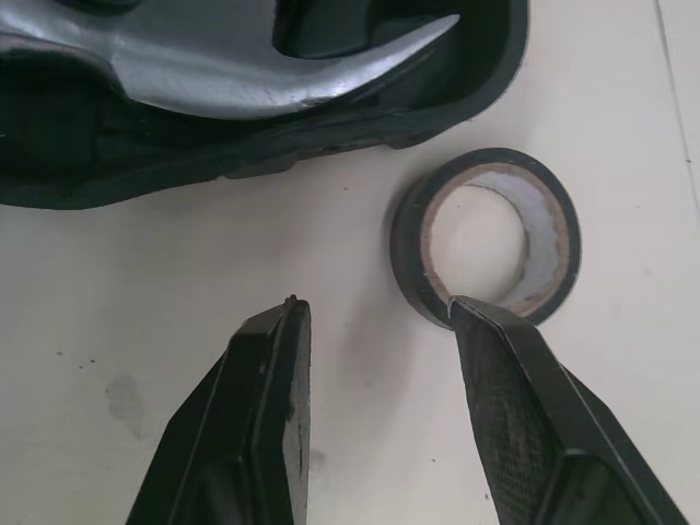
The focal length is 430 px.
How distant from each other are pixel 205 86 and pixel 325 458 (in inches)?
3.82

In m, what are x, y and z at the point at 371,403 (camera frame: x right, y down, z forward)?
(0.006, 0.039, 0.120)

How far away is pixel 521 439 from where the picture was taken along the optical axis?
0.215 ft

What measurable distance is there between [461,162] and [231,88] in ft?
0.209

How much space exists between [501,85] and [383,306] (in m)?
0.066

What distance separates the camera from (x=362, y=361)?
0.121 m

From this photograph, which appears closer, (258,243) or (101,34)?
(101,34)

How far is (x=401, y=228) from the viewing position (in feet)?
0.394

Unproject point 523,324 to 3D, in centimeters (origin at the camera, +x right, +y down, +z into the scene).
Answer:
(3.1, 1.1, 7.6)

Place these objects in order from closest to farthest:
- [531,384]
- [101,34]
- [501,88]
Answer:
1. [531,384]
2. [101,34]
3. [501,88]

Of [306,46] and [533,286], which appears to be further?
[533,286]

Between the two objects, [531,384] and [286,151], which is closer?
[531,384]

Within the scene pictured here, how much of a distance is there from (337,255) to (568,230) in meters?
0.070

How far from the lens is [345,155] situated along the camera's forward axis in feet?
0.402

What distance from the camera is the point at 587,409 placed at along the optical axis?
2.40 inches

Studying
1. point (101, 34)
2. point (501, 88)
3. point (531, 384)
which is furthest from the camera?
point (501, 88)

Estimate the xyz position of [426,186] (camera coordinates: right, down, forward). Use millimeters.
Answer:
(21, -21, 119)

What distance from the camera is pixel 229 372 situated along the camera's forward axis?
0.218ft

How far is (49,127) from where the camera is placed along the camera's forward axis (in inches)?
3.76

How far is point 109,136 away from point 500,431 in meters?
0.102

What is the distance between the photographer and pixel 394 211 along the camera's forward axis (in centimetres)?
12.5

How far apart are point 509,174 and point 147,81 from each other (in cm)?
9.6

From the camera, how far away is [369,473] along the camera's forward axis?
0.116m
